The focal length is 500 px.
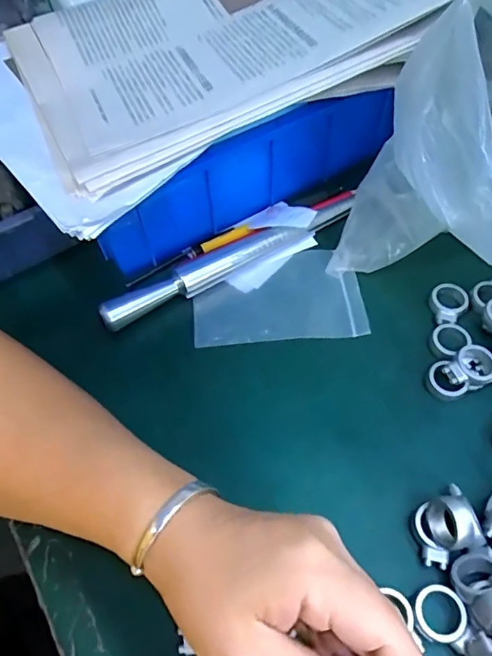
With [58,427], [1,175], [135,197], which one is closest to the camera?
[58,427]

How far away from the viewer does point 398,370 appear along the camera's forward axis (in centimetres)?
34.2

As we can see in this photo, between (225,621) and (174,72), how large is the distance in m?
0.34

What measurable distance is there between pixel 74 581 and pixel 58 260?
0.795 feet

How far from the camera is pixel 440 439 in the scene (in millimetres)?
318

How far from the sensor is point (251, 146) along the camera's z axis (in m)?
0.35

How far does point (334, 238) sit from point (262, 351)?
0.372 ft

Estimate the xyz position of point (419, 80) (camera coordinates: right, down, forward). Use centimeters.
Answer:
(9.5, -13.6, 27.7)

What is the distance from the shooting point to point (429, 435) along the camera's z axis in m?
0.32

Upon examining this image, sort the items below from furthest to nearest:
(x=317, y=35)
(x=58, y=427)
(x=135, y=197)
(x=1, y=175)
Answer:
(x=1, y=175) → (x=317, y=35) → (x=135, y=197) → (x=58, y=427)

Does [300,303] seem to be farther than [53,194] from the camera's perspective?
Yes

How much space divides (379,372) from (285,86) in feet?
0.64

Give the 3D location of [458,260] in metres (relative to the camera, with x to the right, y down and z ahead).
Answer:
(0.164, -0.052, 0.387)

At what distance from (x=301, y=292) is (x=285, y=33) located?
179 mm

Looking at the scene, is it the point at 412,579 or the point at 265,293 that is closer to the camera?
the point at 412,579

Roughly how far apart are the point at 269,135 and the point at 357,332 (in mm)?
152

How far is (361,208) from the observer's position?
1.312ft

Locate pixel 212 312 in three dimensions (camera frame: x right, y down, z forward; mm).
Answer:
(-24, -12, 370)

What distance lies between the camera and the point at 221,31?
1.224 ft

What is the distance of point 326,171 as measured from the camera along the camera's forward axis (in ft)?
1.39

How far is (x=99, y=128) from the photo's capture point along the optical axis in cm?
33.0

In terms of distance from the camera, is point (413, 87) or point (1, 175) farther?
point (1, 175)

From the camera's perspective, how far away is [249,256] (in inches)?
15.17
